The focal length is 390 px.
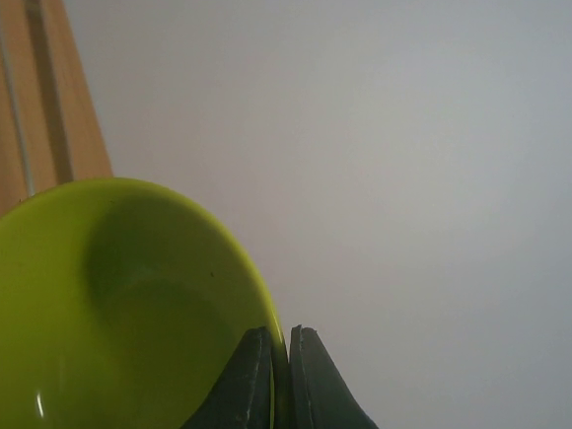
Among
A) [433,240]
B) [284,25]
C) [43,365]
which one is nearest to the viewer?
[43,365]

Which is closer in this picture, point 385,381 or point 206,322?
point 206,322

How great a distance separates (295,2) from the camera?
22.92 inches

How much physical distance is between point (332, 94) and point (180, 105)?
0.787ft

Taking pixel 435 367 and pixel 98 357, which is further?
pixel 435 367

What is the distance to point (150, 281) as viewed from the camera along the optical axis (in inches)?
5.43

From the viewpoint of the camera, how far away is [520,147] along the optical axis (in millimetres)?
616

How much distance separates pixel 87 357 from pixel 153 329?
0.024 m

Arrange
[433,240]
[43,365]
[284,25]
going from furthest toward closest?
[433,240] → [284,25] → [43,365]

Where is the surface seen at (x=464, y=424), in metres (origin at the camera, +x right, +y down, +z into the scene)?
(0.323, 0.379, 0.705)

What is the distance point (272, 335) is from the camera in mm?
87

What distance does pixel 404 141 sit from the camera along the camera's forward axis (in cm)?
61.7

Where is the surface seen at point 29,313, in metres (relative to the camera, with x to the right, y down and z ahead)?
(-0.083, 0.032, 0.123)

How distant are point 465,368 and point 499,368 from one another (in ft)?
0.191

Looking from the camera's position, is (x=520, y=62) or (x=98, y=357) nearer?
(x=98, y=357)

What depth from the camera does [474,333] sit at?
673mm

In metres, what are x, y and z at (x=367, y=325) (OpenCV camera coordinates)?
(0.140, 0.192, 0.674)

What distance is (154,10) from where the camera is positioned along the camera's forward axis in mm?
584

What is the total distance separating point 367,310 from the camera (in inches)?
26.32

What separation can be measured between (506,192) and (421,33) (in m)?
0.286

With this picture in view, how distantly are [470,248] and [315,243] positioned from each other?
258 millimetres

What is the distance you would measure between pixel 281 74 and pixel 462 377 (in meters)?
0.602

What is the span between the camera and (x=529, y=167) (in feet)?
2.037
